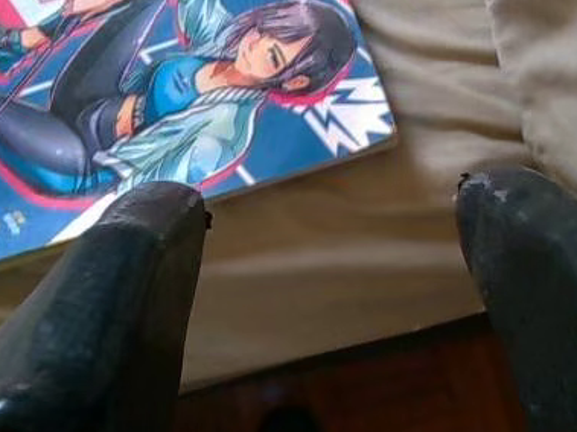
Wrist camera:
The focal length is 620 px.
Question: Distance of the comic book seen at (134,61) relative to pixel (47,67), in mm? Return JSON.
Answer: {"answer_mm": 39}

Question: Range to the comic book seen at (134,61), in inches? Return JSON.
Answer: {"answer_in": 10.2}

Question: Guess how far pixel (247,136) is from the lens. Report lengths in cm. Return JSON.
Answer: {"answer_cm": 24.4}

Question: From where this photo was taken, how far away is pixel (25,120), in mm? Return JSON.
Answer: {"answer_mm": 261}

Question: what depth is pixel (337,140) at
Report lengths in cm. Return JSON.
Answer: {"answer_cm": 23.8}

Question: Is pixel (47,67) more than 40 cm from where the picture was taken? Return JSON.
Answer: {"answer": false}

